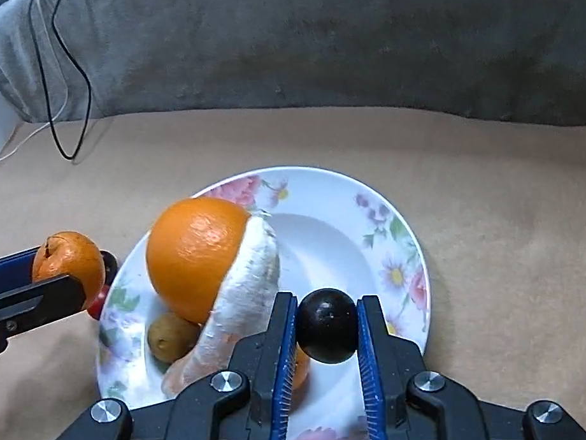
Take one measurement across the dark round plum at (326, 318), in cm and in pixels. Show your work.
True size ≈ 2.4 cm
Opposite edges: (325, 288), (328, 364)
Apparent size = √((328 - 325)² + (364 - 288)²) = 76 px
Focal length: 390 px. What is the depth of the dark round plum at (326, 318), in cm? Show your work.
Depth = focal length · true size / apparent size = 390 · 2.4 / 76 = 12.3 cm
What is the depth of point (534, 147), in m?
0.233
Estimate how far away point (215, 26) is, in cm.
27.3
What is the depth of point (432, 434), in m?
0.068
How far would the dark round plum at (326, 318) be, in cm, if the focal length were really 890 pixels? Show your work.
Depth = focal length · true size / apparent size = 890 · 2.4 / 76 = 28.1 cm
